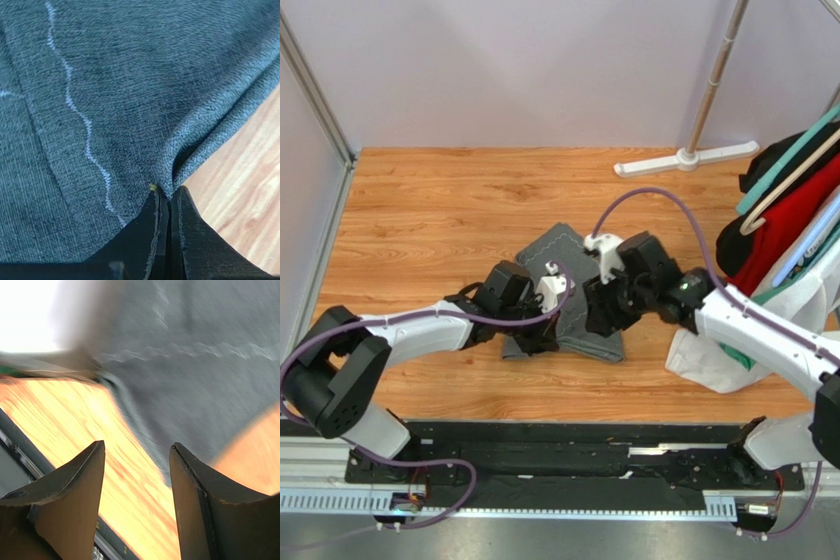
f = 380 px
Looking through the camera, the surface at (229, 26) is about 16.4 cm away.
Looking through the camera, the surface at (13, 213) is about 16.1 cm away.
Looking through the camera, the surface at (137, 177) is about 16.0 cm away.
Looking through the camera, the surface at (153, 203) is about 12.3 cm away.
Looking through the camera, the surface at (172, 37) is about 16.5 cm away.
Looking through the camera, the surface at (101, 122) is about 16.3 cm away.
As far as I can tell, the surface at (203, 13) is 16.7 cm from the camera.
The estimated distance from the surface at (153, 203) to the surface at (137, 177) is 3.8 cm.
